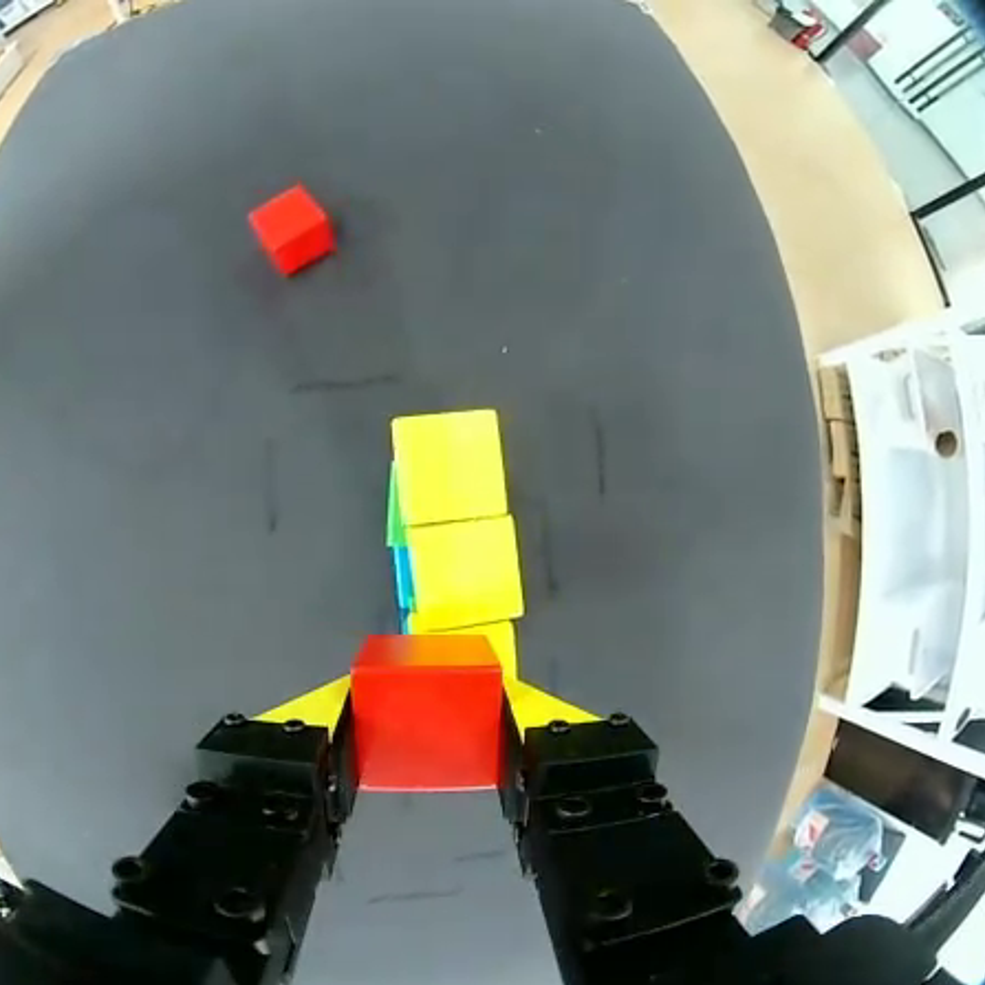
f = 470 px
Input: Which way, leftward or rightward in the camera's view, must the red cube at column 289, row 221 be slid to knock into the yellow cube at column 446, row 452?
Output: rightward
Input: Which of the image's two halves, left or right, should you print if you want the red cube at column 289, row 221 in the print?
Output: left
Input: If a horizontal line swept up the image from its bottom edge, which would it touch first, the yellow cube at column 446, row 452 or the red cube at column 289, row 221?
Output: the yellow cube
